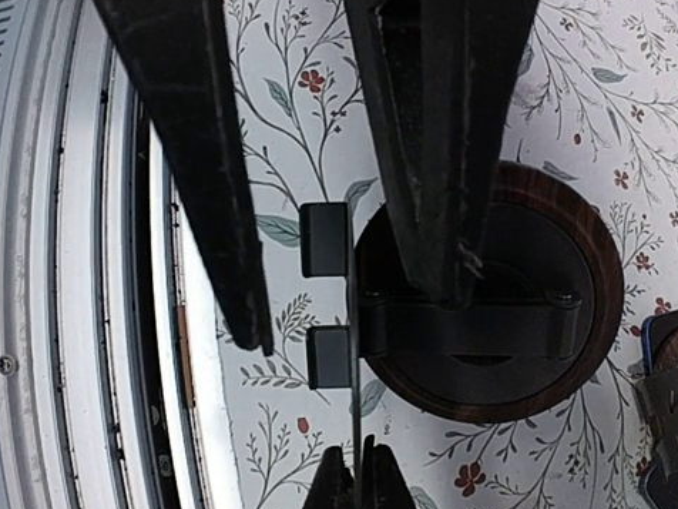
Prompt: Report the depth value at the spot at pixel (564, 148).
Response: Approx. 28.7 cm.

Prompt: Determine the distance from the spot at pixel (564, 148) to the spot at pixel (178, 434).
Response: Approx. 28.6 cm.

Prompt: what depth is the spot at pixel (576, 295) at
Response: Approx. 13.0 cm.

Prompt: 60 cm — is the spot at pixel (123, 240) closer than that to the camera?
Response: Yes.

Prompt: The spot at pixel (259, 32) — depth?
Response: Approx. 28.0 cm.

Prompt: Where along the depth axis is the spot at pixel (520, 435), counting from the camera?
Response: Approx. 24.6 cm.

